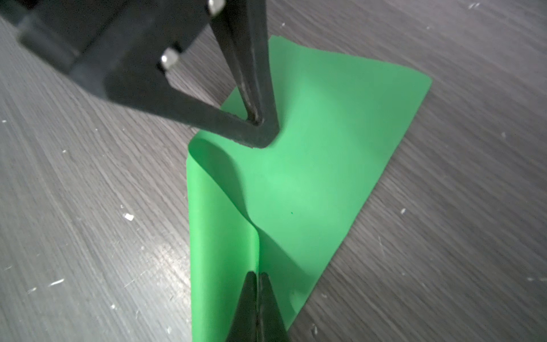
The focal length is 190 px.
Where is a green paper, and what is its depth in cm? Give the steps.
Pixel: (276, 201)
Edge pixels: (192, 319), (346, 55)
Span in the image = √((346 - 192)² + (319 - 55)²) = 306 px
Actual span ≈ 16.4 cm
Depth = focal length · actual span / span in the image = 190 · 16.4 / 306 = 10.2 cm
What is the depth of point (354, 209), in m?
0.100
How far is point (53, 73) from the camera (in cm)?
15.4
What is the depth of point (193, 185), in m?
0.112
